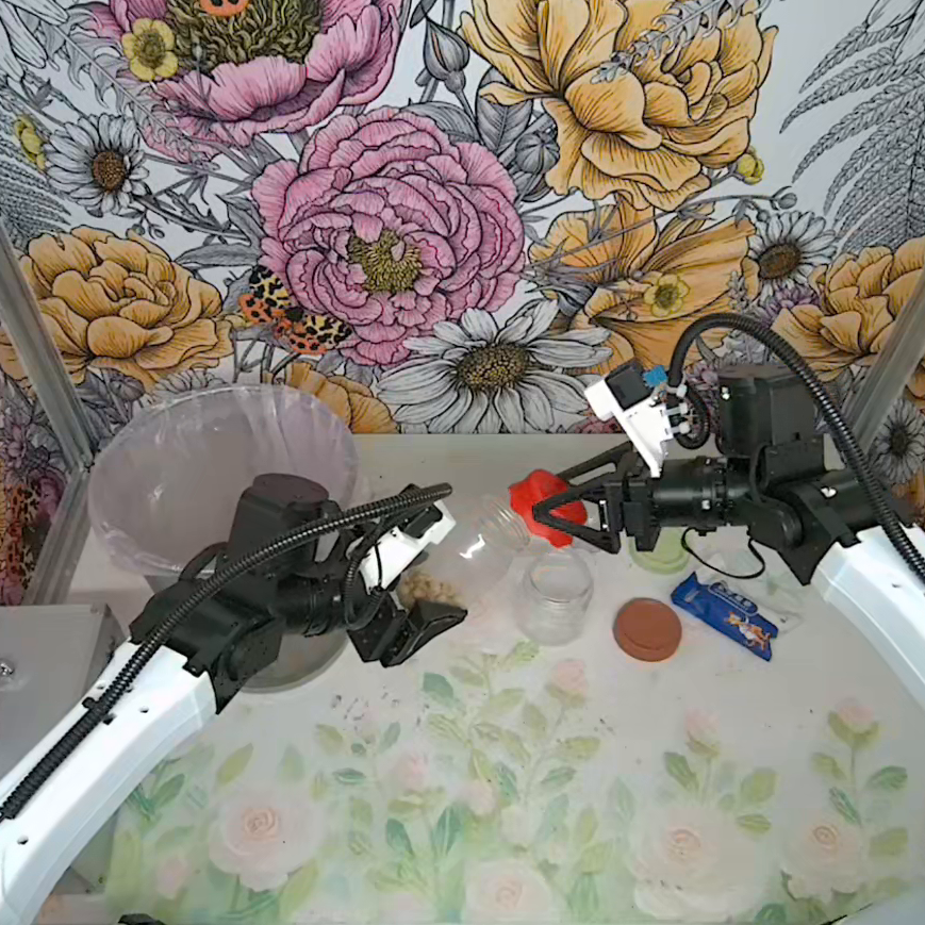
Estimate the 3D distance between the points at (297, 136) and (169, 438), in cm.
37.2
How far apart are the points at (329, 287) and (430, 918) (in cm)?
76.1
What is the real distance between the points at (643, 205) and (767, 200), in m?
0.152
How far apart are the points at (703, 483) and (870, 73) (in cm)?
56.8
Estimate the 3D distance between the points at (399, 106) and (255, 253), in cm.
26.0
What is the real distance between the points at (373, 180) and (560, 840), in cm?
77.8
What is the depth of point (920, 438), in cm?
111.1
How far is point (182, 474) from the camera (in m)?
0.886
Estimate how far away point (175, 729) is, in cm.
51.4
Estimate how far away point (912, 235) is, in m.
1.022
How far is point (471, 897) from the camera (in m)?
0.824
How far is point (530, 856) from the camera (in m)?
0.850
